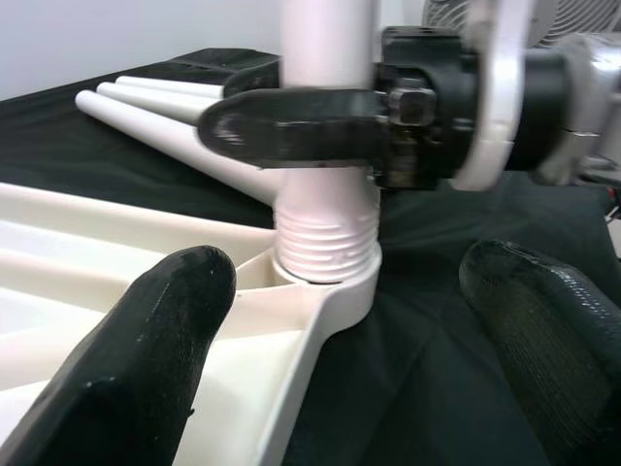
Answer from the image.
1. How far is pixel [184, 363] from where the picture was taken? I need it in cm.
Depth: 6.9cm.
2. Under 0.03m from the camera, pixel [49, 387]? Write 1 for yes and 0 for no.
0
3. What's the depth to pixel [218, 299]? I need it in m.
Its depth is about 0.088m.
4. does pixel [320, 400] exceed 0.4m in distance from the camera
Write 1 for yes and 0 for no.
0
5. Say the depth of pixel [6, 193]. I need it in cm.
Roughly 24.0cm from the viewpoint.
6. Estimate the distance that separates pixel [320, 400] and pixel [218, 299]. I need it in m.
approx 0.087m
